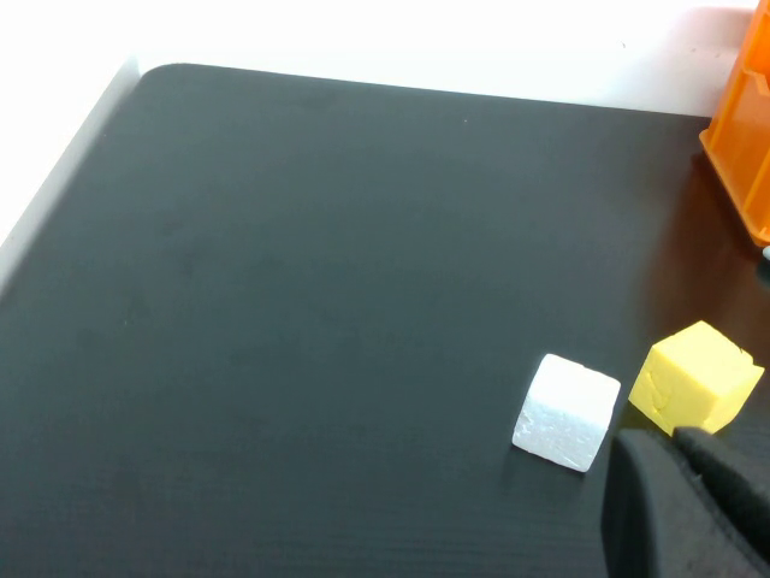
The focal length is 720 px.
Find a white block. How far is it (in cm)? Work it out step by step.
Location: (566, 416)
Edge pixels: (548, 459), (584, 368)
Size in the image = √((584 − 548)² + (459 − 368)²) = 98 px
Physical size ≈ 4.1 cm
Distance = focal length × physical size / size in the image = 720 × 4.1 / 98 = 30.1 cm
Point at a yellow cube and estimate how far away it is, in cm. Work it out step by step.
Location: (696, 379)
Edge pixels: (660, 426), (726, 337)
Size in the image = √((726 − 660)² + (426 − 337)²) = 111 px
Physical size ≈ 4.8 cm
Distance = focal length × physical size / size in the image = 720 × 4.8 / 111 = 31.1 cm
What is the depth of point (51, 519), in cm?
26.7
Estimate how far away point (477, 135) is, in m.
0.519
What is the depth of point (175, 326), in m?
0.346
